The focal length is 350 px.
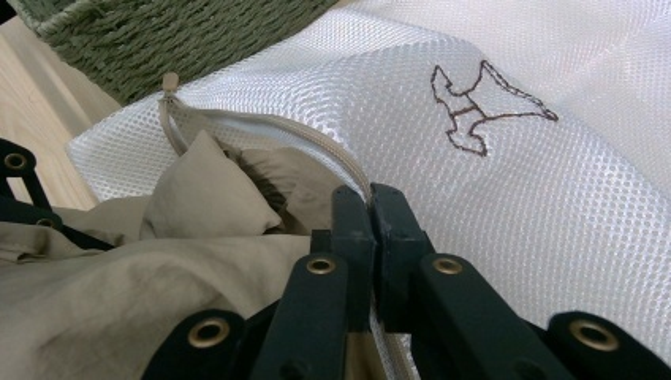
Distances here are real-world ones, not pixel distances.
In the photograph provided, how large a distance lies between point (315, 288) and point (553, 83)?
286 mm

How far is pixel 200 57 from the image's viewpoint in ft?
0.862

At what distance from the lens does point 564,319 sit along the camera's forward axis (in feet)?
0.192

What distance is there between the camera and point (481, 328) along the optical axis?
54mm

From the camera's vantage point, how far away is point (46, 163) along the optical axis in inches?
11.78

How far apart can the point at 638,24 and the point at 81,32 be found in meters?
0.383

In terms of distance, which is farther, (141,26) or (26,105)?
(26,105)

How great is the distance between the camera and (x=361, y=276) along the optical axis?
0.080 m

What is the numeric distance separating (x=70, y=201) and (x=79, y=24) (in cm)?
15.5

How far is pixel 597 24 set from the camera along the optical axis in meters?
0.267

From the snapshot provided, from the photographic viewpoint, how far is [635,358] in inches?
2.02

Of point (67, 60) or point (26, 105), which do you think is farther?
point (26, 105)

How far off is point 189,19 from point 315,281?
238 mm

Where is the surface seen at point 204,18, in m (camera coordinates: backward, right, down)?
(-0.243, -0.092, -0.122)

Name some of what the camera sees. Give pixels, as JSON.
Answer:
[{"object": "white mesh bag", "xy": [553, 182]}]

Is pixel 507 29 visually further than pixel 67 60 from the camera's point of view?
Yes

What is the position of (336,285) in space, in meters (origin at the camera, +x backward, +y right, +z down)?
(-0.066, 0.000, 0.018)

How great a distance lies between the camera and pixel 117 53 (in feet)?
0.713
